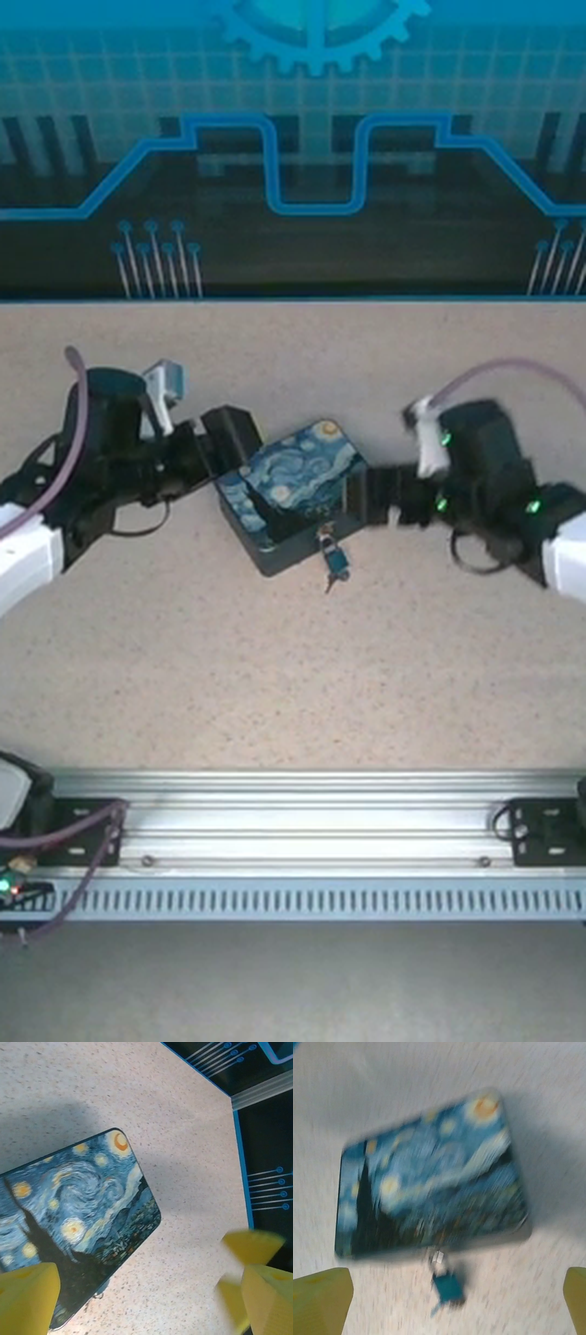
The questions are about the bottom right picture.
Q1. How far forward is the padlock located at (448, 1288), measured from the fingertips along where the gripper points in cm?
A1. 9.1

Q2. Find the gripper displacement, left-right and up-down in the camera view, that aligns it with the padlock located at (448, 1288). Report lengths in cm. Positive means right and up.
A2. [-0.7, -10.7]

